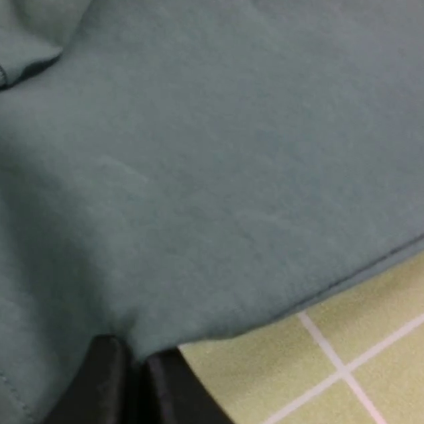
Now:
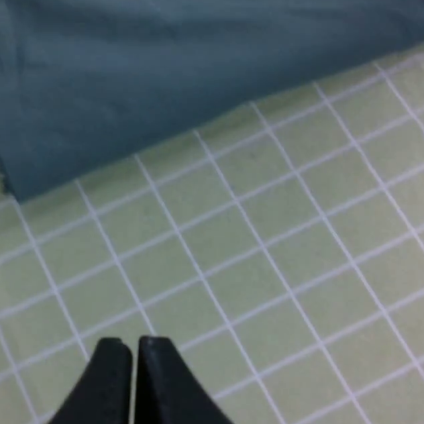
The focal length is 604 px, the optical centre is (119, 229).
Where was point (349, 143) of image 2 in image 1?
out of view
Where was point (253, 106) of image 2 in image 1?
out of view
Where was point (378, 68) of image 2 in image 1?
out of view
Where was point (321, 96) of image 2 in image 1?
out of view
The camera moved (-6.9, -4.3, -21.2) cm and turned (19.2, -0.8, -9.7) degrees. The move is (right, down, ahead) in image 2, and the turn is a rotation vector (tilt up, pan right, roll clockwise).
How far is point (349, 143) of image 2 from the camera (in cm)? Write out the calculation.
Match in image 1: out of view, so can't triangulate
Depth by eye ≈ 44.5 cm
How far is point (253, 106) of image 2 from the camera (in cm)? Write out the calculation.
Match in image 1: out of view, so can't triangulate
Depth by eye ≈ 45.6 cm
